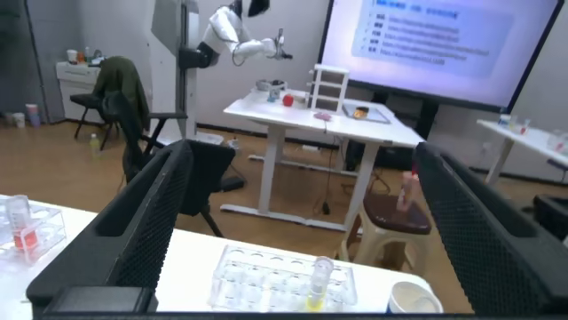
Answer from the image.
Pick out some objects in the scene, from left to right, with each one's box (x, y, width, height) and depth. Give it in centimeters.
white paper cup: [12, 113, 14, 15]; 276.9 cm
white drawer cabinet: [56, 62, 48, 62]; 291.5 cm
white paper cup: [67, 50, 11, 13]; 291.1 cm
black office chair: [70, 94, 49, 57]; 254.2 cm
dark green jacket: [93, 56, 57, 75]; 265.6 cm
black office chair: [103, 92, 132, 145]; 120.3 cm
clear tube with yellow liquid: [306, 257, 28, 55]; 44.8 cm
white shelf rack: [307, 64, 43, 49]; 188.5 cm
large display screen: [320, 0, 243, 112]; 255.5 cm
brown and beige stool: [337, 194, 94, 81]; 128.0 cm
white paper cup: [387, 282, 57, 32]; 45.6 cm
pink bottle: [397, 167, 24, 45]; 131.0 cm

